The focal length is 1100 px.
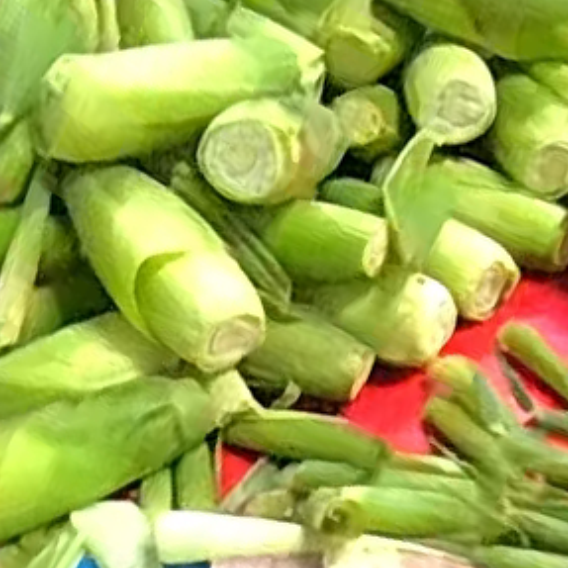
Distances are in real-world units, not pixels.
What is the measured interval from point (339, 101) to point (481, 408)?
0.965ft

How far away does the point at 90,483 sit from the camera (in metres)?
0.70

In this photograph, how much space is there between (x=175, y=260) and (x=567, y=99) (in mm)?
398

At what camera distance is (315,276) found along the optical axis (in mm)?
814

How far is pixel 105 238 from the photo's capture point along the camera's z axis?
75.8 centimetres

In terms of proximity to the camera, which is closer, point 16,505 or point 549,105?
point 16,505

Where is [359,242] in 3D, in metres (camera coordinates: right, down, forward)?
(0.054, -0.029, 0.802)

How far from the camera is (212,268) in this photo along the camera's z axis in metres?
0.76

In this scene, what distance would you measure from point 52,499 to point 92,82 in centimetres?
28.4

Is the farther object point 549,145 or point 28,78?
point 549,145

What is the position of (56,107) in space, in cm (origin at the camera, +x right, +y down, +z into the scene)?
(-15.8, -12.1, 78.8)

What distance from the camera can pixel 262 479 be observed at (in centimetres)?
73.5

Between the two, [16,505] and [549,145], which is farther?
[549,145]

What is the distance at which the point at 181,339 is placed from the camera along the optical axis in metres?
0.75

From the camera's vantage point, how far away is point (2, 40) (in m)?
0.81

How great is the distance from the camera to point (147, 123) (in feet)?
2.61

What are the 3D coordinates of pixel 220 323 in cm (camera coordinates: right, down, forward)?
(-4.2, 2.7, 74.1)

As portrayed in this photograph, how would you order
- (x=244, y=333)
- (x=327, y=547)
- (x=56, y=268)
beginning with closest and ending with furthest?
(x=327, y=547) → (x=244, y=333) → (x=56, y=268)

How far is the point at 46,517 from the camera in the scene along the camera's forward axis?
70.3 cm

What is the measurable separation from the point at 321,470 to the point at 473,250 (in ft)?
0.86

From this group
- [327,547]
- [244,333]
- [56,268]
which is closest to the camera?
[327,547]

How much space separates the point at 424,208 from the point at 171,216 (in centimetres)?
23.9

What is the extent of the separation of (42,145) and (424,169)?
0.30m
